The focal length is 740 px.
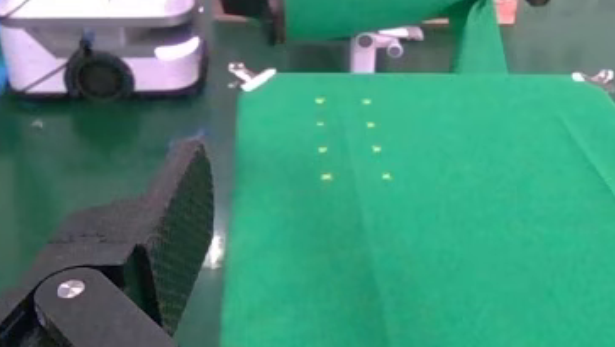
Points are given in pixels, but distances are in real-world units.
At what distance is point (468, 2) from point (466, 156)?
62.6 centimetres

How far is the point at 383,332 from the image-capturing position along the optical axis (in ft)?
2.33

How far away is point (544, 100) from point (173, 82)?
47.31 inches

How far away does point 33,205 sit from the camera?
1678mm

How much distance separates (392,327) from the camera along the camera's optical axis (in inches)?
28.20

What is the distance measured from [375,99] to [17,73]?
124.4cm

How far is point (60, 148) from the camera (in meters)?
1.84

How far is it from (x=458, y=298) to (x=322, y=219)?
185 millimetres

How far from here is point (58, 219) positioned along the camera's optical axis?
1.64 meters

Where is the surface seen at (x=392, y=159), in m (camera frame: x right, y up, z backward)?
(0.110, 0.018, -0.940)

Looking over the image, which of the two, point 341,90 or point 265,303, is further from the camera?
point 341,90

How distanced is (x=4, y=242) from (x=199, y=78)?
67.3cm

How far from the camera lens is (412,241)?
0.81 metres

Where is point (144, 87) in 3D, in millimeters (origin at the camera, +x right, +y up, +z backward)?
(-423, 232, -2012)

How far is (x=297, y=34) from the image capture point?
1.49 meters

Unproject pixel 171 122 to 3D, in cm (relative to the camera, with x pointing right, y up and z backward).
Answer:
(-33.6, 13.1, -192.2)

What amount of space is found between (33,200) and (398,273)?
1.15 meters

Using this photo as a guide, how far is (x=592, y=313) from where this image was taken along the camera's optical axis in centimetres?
71.5

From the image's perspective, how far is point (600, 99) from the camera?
1034mm
